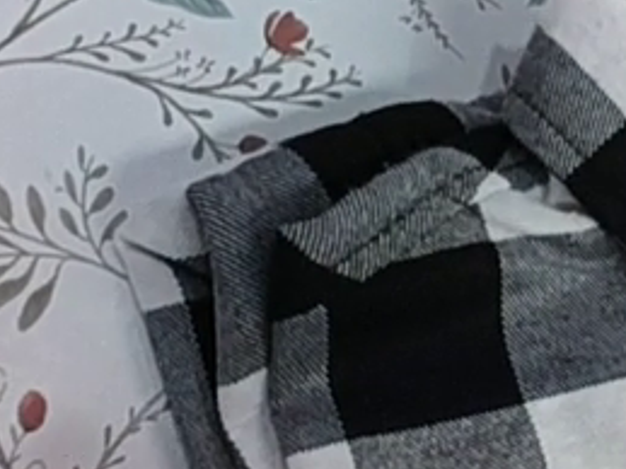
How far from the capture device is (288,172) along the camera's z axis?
0.513 ft

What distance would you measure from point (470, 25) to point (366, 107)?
0.139ft

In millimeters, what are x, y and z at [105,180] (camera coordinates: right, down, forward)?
(-44, -11, 172)

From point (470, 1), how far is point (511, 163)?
0.07 meters

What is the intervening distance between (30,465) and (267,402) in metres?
0.05

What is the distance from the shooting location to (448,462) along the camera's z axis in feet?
0.50

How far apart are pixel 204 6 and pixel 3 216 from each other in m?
0.07

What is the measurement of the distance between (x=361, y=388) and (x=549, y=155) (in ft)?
0.20

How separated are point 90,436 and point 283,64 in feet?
0.31

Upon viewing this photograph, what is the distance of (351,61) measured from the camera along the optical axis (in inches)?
7.81

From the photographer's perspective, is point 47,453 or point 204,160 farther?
point 204,160

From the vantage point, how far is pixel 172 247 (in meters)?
0.17

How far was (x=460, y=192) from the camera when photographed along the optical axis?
163 mm

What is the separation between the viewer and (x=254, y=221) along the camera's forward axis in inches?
6.06

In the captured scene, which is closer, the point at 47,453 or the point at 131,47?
the point at 47,453

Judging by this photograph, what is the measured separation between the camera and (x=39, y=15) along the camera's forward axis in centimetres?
17.5

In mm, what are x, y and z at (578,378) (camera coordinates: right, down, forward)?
(53, 30, 162)

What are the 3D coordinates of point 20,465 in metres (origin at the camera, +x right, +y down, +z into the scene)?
(-0.058, 0.046, 0.153)

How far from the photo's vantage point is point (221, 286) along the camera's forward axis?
15.3cm

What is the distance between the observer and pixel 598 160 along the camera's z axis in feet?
0.54
